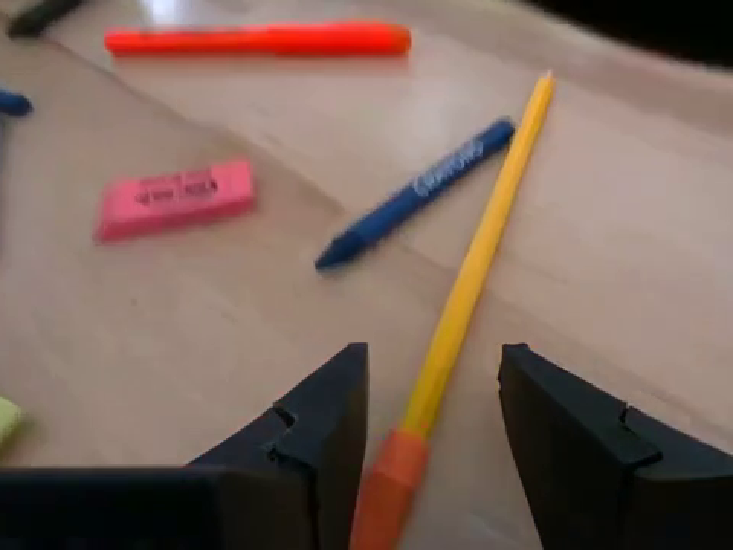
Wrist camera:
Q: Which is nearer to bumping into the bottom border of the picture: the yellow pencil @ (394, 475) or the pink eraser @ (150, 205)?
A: The yellow pencil
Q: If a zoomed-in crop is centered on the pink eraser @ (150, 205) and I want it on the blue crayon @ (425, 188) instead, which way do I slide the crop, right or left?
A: Right
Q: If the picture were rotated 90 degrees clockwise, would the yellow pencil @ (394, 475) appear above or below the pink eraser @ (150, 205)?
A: Below
